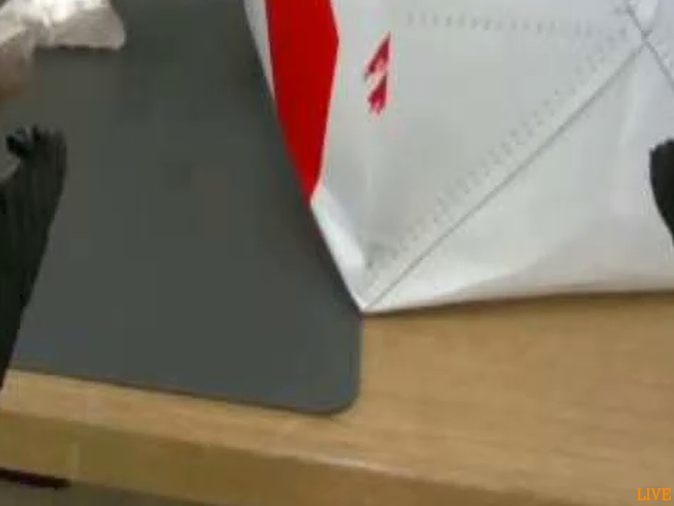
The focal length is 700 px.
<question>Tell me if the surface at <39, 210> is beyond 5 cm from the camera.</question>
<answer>yes</answer>
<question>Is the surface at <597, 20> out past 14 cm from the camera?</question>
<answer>yes</answer>
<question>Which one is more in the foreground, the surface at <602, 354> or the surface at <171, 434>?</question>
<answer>The surface at <171, 434>, it seems.</answer>
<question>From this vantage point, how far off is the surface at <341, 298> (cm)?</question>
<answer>About 31.1 cm.</answer>
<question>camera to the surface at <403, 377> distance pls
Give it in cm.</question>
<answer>I'd say 29.0 cm.</answer>
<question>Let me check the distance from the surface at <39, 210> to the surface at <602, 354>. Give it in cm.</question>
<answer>Around 26.6 cm, point to point.</answer>
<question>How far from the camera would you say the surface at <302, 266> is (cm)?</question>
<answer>The camera is 32.4 cm from the surface at <302, 266>.</answer>
